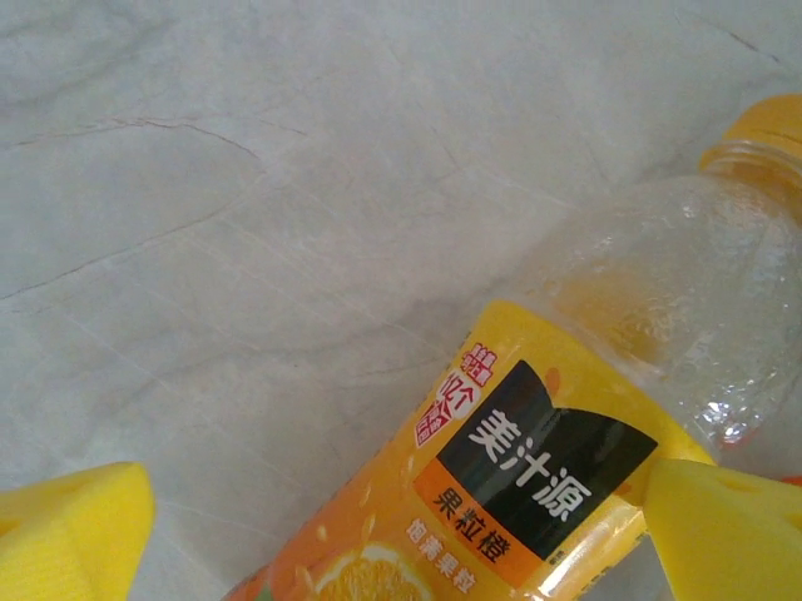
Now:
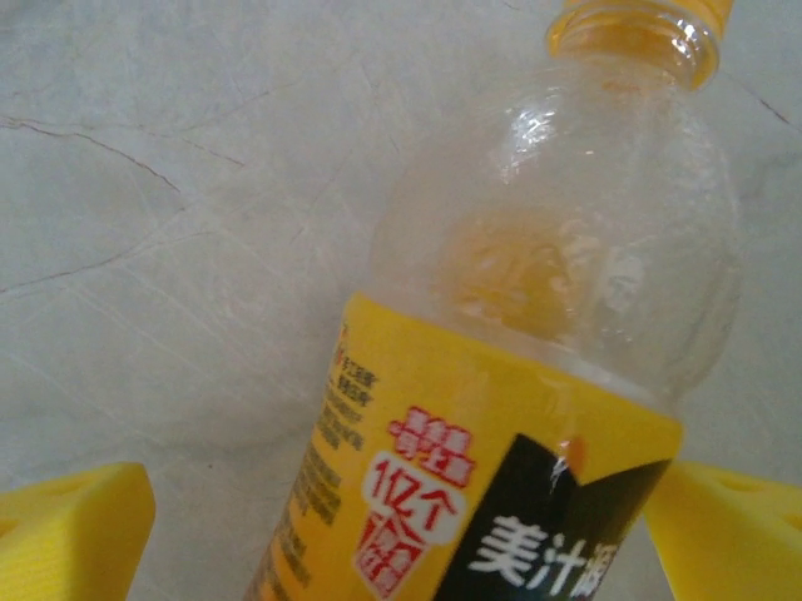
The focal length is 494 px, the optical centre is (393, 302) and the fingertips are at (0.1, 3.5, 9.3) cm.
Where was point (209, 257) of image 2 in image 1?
[285, 206]
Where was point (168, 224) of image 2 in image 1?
[253, 184]
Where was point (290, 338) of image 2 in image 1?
[350, 263]
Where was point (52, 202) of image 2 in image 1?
[169, 176]
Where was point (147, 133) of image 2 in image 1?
[233, 118]
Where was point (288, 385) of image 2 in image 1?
[351, 299]
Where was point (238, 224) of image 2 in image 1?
[305, 179]
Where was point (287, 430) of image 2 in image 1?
[352, 334]
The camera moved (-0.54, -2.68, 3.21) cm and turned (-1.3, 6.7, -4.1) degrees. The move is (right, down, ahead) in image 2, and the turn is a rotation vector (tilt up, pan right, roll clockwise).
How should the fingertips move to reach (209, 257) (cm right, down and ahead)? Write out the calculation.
Match in image 1: (285, 206)
Lens distortion: small
Corrected for the turn = (285, 206) rotated by (1.3, -6.7, 4.1) degrees = (230, 181)
Shift in y = 181 - 257 = -76 px
Pixels from centre = 181 - 302 = -121 px
Depth = (focal length · move down - pixels from centre · move ahead) / shift = (494 · (-2.68) - (-121) · 3.21) / (-76) = (-1323.92 - (-388.41)) / (-76) = -935.51 / (-76) = 12.3 cm
Right of the camera = (x - centre x) · depth / focal length = (209 - 393) · 12.3 / 494 = -4.6 cm
Down from the camera = (y - centre y) · depth / focal length = (257 - 302) · 12.3 / 494 = -1.1 cm
From the fingertips = (right, down, depth) - fingertips = (-4.6, -1.1, 12.3) - (0.1, 3.5, 9.3) = (-4.7, -4.6, 3.0) cm
Would the fingertips close on that exact spot? no
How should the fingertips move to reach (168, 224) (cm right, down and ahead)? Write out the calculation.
Match in image 1: (253, 184)
Lens distortion: small
Corrected for the turn = (253, 184) rotated by (1.3, -6.7, 4.1) degrees = (197, 155)
Shift in y = 155 - 224 = -69 px
Pixels from centre = 155 - 302 = -147 px
Depth = (focal length · move down - pixels from centre · move ahead) / shift = (494 · (-2.68) - (-147) · 3.21) / (-69) = (-1323.92 - (-471.87)) / (-69) = -852.05 / (-69) = 12.3 cm
Right of the camera = (x - centre x) · depth / focal length = (168 - 393) · 12.3 / 494 = -5.6 cm
Down from the camera = (y - centre y) · depth / focal length = (224 - 302) · 12.3 / 494 = -1.9 cm
From the fingertips = (right, down, depth) - fingertips = (-5.6, -1.9, 12.3) - (0.1, 3.5, 9.3) = (-5.7, -5.4, 3.0) cm
Would the fingertips close on that exact spot? no
